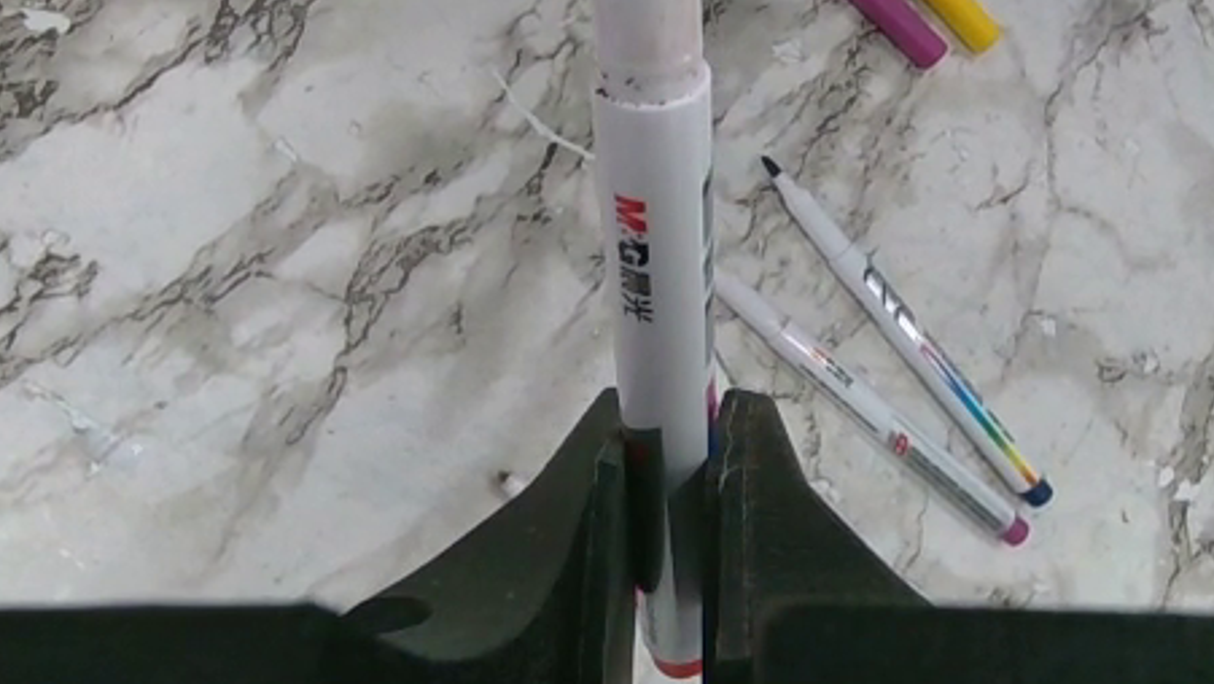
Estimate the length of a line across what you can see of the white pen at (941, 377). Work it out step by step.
Physical size ≈ 13.4 cm
Edge pixels: (763, 157), (1042, 502)
Size in pixels = √((1042 - 763)² + (502 - 157)²) = 444 px
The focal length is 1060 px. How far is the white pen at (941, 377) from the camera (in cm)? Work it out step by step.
Distance from the camera = focal length · physical size / size in pixels = 1060 · 13.4 / 444 = 32.0 cm
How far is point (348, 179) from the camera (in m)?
0.26
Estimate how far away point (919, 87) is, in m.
0.34
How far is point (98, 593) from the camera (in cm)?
21.7
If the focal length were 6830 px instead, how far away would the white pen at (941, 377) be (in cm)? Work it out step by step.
Distance from the camera = focal length · physical size / size in pixels = 6830 · 13.4 / 444 = 206.1 cm
